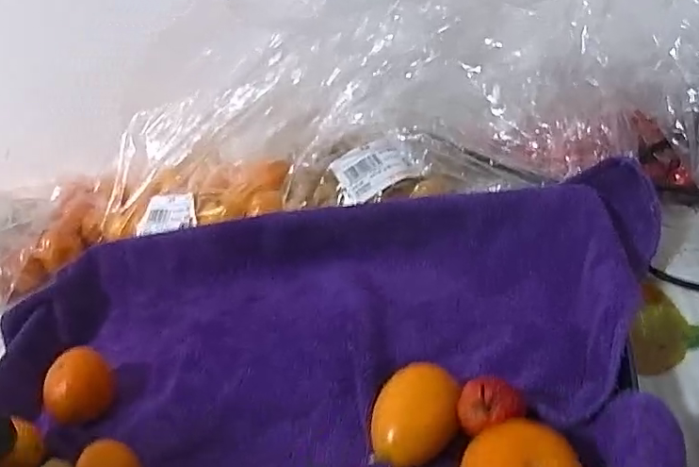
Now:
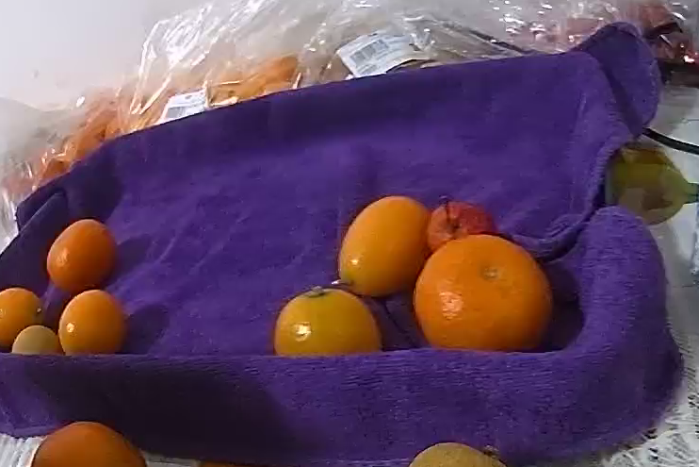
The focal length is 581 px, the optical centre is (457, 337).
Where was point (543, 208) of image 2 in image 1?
[556, 363]
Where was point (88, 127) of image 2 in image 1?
[64, 219]
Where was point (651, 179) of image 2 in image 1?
[653, 321]
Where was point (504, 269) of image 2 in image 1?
[545, 463]
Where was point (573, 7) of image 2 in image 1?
[570, 127]
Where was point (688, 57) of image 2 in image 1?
[679, 176]
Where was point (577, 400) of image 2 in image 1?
out of view
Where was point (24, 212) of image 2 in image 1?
[10, 325]
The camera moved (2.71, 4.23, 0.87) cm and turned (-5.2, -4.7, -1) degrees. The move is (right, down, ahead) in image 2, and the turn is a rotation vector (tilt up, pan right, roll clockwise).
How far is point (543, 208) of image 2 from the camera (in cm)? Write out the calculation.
Match in image 1: (556, 363)
Lens distortion: small
Corrected for the turn = (556, 363) rotated by (5.2, 4.7, 1) degrees = (606, 312)
Parallax in y = 312 − 208 = 104 px
Pixels from centre = 312 − 337 = -25 px
Depth = (focal length × move down − pixels from centre × move ahead) ÷ parallax = (581 × 4.23 − (-25) × 0.87) ÷ 104 = (2457.63 − (-21.75)) ÷ 104 = 2479.38 ÷ 104 = 23.8 cm
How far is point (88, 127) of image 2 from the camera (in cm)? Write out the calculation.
Match in image 1: (64, 219)
Lens distortion: too large to triangulate
Depth by eye ≈ 40.4 cm
